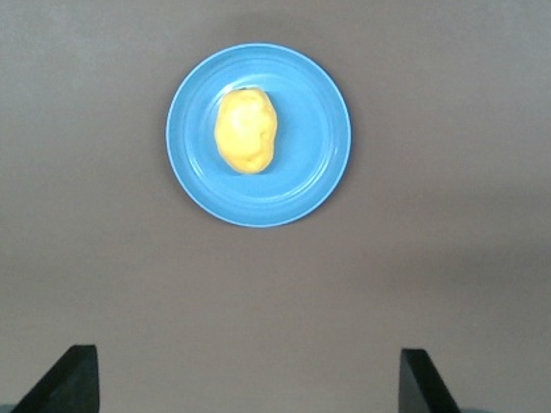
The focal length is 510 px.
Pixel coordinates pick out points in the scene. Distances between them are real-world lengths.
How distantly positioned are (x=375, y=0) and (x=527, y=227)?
311mm

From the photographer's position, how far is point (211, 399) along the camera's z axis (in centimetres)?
64.8

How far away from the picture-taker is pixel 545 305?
606 mm

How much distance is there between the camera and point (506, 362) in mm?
623

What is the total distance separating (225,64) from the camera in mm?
548

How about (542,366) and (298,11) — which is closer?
(298,11)

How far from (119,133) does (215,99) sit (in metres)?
0.12

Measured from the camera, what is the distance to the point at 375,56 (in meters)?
0.55

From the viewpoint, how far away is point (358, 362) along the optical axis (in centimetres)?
63.0

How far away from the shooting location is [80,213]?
0.60 metres

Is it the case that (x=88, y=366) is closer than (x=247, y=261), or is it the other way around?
(x=88, y=366)

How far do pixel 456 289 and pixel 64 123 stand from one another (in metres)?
0.49

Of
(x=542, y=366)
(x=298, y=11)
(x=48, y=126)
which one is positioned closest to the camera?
(x=298, y=11)

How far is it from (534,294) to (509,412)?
0.506ft

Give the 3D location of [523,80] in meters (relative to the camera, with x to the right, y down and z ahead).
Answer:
(0.275, -0.140, 0.551)

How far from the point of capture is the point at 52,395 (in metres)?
0.13

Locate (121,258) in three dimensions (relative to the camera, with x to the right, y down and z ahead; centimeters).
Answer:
(-18.2, 6.1, 61.3)

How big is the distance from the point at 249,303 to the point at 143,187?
0.18 meters

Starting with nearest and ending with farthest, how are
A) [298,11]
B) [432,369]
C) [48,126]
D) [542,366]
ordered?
[432,369] → [298,11] → [48,126] → [542,366]

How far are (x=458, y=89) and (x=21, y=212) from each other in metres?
0.52

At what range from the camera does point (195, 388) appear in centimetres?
64.5

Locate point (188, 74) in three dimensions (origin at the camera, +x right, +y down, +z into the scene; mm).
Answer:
(-93, -141, 542)
